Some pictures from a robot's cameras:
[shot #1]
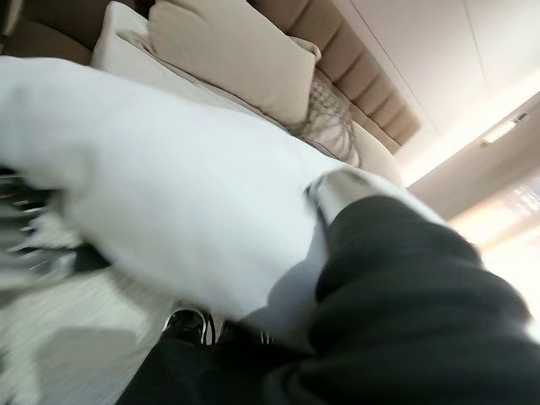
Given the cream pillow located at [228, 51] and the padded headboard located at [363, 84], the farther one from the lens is the padded headboard.
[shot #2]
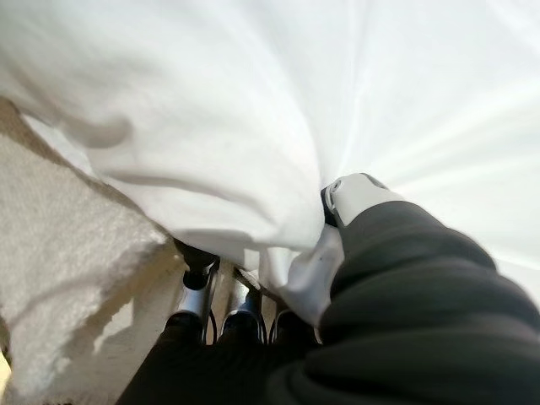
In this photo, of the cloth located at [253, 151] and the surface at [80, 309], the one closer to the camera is the cloth located at [253, 151].
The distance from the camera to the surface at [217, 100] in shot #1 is 80.4 centimeters.
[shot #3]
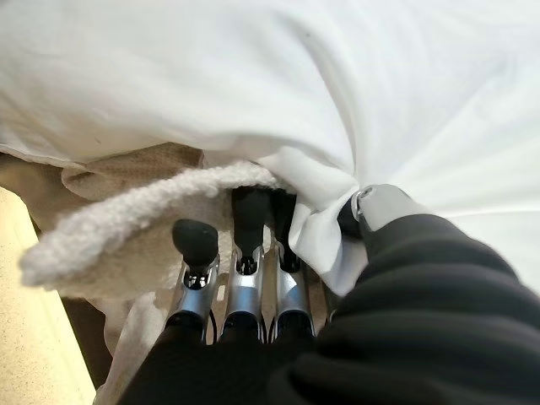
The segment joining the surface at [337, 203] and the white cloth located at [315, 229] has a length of 1.3 centimeters.
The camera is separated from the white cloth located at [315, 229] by 9.4 centimeters.
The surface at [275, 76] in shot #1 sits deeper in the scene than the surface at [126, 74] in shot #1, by 38.1 centimeters.
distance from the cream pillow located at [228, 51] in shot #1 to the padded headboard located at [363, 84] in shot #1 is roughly 100.7 centimeters
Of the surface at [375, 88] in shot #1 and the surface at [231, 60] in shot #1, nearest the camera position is the surface at [231, 60] in shot #1.
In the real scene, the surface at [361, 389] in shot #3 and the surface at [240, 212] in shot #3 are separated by 6.7 centimeters, point to point.
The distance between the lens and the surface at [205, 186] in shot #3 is 10.0 centimeters.
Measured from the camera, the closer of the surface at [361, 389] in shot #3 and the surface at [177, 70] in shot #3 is the surface at [361, 389] in shot #3.
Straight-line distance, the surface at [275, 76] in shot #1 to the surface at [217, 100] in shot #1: 29.6 centimeters.
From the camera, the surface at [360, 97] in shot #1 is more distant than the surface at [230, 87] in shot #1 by 72.9 centimeters.
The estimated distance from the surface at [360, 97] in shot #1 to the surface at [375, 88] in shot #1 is 10.7 centimeters.
